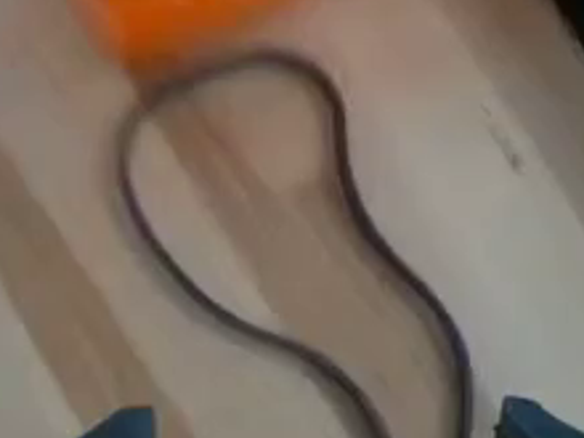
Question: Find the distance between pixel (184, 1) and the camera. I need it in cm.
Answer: 15.4 cm

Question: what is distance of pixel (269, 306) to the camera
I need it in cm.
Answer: 17.6 cm

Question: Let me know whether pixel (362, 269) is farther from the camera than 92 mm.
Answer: Yep

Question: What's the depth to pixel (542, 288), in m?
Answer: 0.190 m

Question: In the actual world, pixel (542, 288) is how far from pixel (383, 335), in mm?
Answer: 38 mm

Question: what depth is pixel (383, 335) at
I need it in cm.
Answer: 18.0 cm

